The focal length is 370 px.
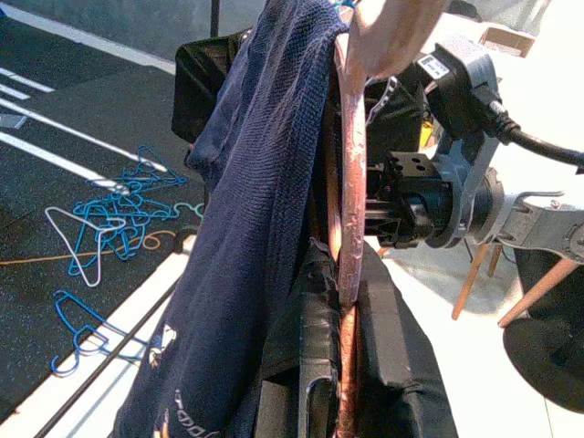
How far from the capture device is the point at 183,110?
66.9 cm

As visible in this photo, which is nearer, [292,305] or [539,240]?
[292,305]

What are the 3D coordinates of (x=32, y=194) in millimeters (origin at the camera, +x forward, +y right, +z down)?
(1143, -820, -74)

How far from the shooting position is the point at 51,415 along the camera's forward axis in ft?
2.445

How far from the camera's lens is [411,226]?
23.1 cm

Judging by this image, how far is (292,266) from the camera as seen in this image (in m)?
0.105

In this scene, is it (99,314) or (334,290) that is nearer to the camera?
(334,290)

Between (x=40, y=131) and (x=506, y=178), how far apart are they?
5.319ft

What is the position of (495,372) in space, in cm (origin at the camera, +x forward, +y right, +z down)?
(115.5, 63.5, 48.8)

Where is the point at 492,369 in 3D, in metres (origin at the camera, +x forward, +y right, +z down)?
(1.161, 0.630, 0.479)

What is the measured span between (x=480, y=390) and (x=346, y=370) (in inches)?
49.66

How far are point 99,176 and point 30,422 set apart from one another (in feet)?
2.658

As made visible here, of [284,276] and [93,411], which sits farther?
[93,411]

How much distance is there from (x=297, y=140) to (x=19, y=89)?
6.363ft

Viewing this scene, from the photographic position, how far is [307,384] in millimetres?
60

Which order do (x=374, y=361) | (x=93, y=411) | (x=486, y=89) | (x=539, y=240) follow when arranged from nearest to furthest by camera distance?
(x=374, y=361) → (x=486, y=89) → (x=539, y=240) → (x=93, y=411)

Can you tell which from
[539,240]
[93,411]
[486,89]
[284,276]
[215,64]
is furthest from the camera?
[93,411]

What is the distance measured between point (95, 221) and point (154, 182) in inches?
11.12

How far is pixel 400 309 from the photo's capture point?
71 millimetres

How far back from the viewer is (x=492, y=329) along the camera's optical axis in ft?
4.226

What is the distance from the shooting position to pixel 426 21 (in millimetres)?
73

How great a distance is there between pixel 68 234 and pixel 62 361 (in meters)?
0.396

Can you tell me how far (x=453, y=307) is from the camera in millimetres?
1317
